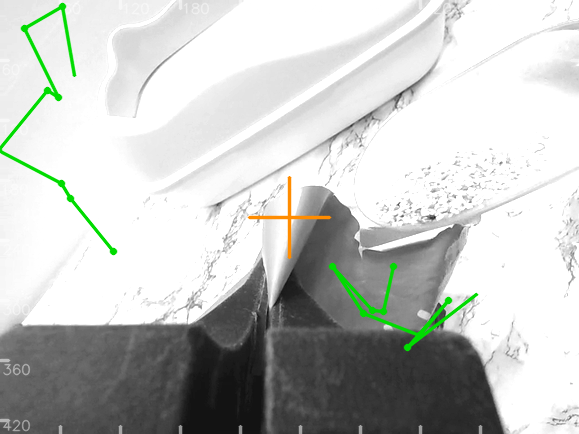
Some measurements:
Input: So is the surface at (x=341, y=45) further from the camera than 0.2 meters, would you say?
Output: Yep
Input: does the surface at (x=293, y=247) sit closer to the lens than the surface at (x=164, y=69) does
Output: Yep
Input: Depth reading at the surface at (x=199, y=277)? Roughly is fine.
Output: Roughly 0.47 meters
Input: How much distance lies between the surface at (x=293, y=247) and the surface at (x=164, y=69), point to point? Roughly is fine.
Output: Roughly 0.62 meters
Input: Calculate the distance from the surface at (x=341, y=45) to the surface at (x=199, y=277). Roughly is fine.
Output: Roughly 0.33 meters
